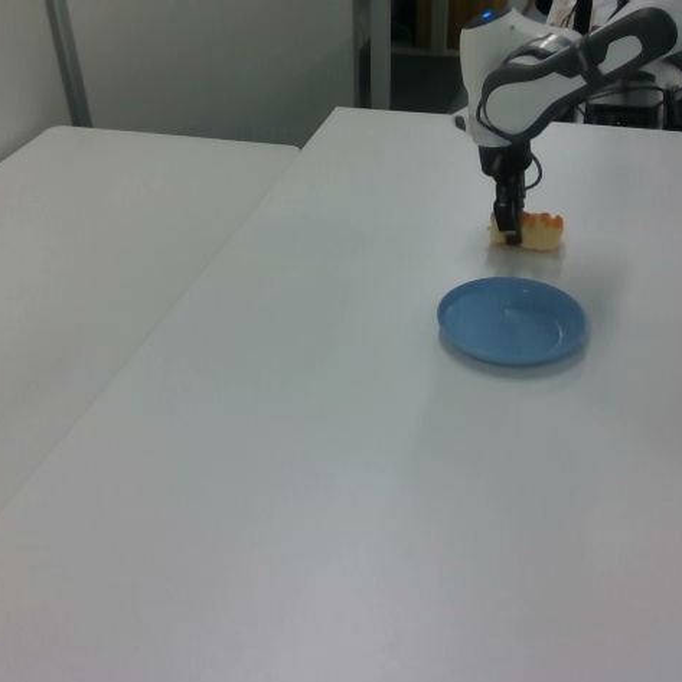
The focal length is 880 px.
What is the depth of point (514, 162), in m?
1.294
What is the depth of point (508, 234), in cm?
137.6
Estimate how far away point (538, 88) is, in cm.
108.9
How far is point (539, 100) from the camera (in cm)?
109.6
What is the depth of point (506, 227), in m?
1.349
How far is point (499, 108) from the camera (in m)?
1.127
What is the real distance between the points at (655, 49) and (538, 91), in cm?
14.2
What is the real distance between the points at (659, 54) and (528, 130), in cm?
18.1
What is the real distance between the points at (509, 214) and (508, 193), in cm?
3.2
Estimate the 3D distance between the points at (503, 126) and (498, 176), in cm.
18.0
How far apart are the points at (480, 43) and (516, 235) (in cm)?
31.8
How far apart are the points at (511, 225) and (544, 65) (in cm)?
31.1
